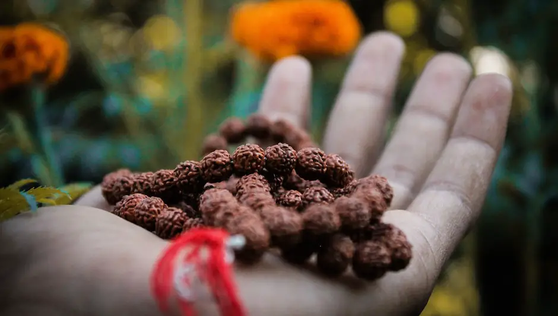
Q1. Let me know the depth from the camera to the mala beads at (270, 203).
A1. 22.3 centimetres

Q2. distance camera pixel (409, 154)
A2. 30.7 centimetres

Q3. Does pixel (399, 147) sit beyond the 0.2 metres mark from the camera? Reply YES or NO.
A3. YES

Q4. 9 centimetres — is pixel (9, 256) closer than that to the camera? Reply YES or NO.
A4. NO

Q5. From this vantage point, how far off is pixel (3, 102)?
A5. 32.2 centimetres

